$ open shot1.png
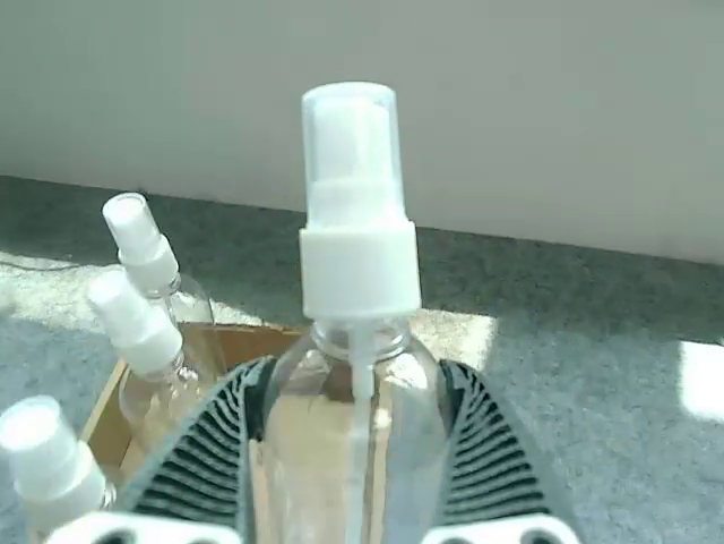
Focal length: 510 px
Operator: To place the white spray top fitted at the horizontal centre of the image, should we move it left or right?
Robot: right
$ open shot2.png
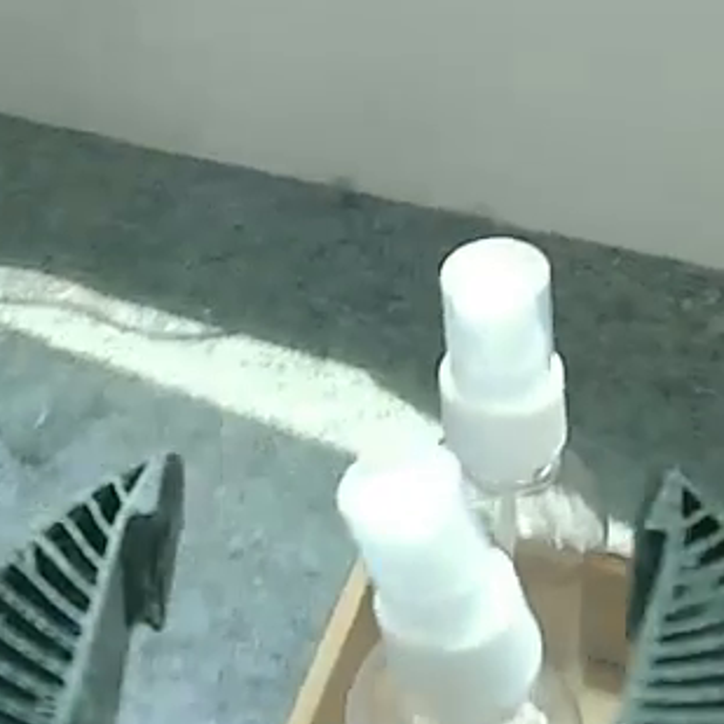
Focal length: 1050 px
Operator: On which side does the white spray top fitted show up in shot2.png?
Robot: right
